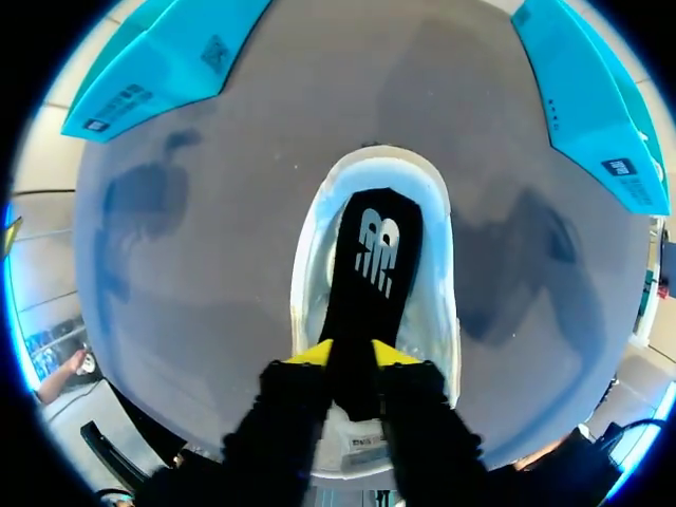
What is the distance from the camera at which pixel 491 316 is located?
0.203 metres

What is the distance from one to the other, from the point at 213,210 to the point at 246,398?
0.237 metres

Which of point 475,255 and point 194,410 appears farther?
point 194,410

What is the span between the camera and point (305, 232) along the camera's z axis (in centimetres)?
11.1

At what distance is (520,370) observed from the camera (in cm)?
21.4

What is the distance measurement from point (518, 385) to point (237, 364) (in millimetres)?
383

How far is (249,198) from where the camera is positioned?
0.622 ft

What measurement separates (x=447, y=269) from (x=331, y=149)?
0.475 ft

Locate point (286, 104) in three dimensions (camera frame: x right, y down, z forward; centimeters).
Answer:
(-6.6, -15.4, 17.4)

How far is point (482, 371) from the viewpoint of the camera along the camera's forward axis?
8.41 inches

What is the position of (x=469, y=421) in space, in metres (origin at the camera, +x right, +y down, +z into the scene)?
(0.171, 0.238, 0.228)

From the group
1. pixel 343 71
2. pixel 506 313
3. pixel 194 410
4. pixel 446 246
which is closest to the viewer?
pixel 446 246

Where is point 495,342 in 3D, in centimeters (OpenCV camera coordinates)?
(16.6, 9.6, 20.7)

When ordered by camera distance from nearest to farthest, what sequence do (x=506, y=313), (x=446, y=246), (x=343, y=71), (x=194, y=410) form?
1. (x=446, y=246)
2. (x=343, y=71)
3. (x=506, y=313)
4. (x=194, y=410)

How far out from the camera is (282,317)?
20.7 cm

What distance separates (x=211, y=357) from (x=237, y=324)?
0.247 ft

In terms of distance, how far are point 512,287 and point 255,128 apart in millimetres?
318

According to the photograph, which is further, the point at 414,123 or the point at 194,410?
the point at 194,410

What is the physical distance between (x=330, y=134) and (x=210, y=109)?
0.511ft

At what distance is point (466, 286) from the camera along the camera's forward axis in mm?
198

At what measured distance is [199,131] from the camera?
0.583ft

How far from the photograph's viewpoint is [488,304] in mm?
201
